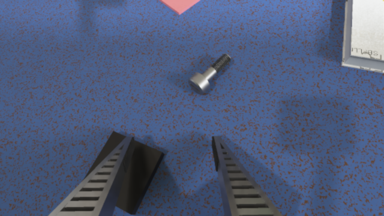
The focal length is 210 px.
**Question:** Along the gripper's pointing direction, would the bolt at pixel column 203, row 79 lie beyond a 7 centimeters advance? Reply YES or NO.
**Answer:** NO.

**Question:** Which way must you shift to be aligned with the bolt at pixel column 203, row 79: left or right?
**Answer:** Right.

